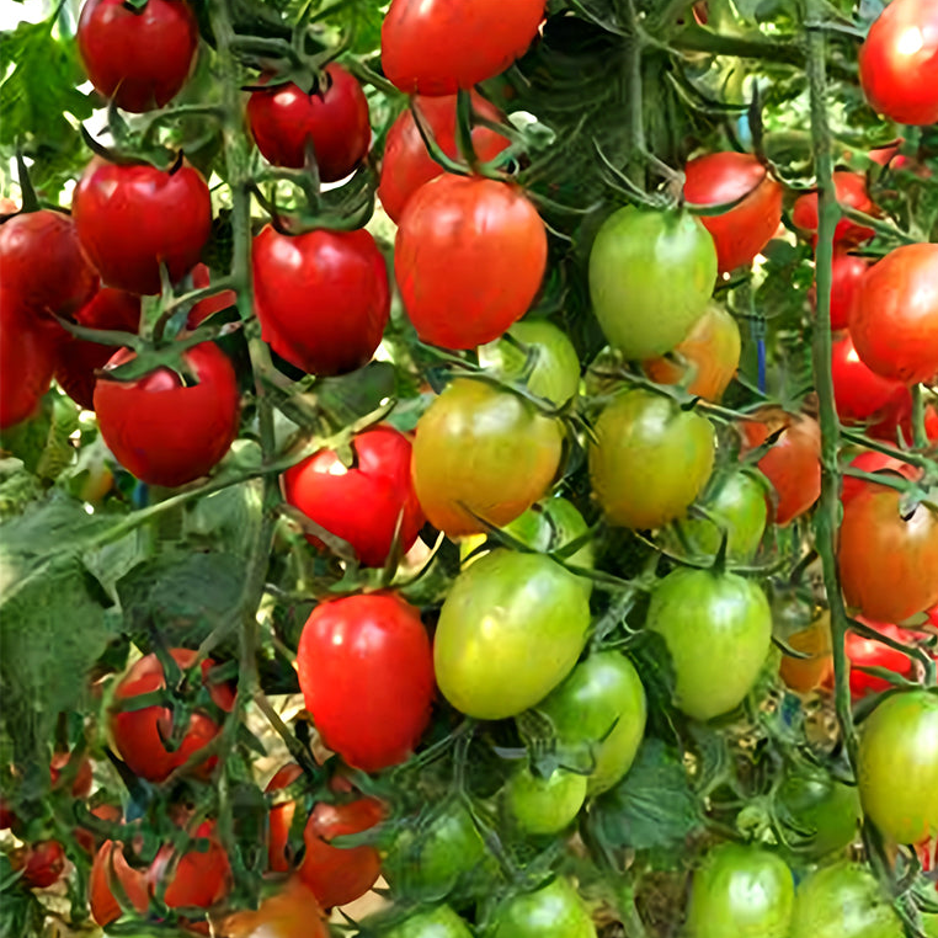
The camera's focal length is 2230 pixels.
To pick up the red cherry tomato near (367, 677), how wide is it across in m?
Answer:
~0.031 m
